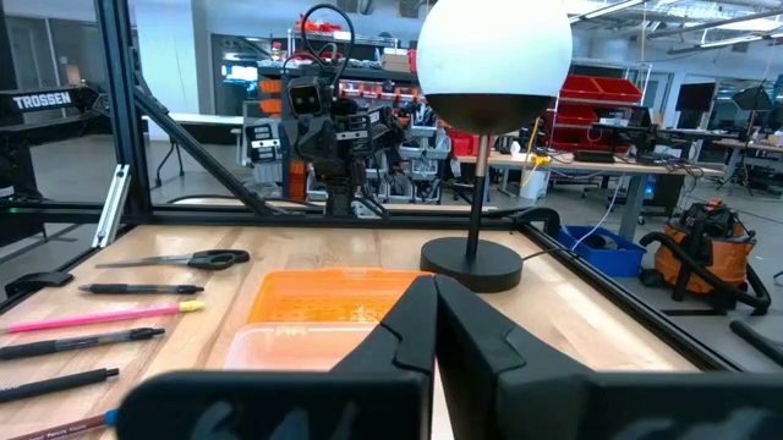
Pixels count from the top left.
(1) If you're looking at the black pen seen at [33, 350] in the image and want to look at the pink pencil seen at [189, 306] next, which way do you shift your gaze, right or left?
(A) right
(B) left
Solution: A
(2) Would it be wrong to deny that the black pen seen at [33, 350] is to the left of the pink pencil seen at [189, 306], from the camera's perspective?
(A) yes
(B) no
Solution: A
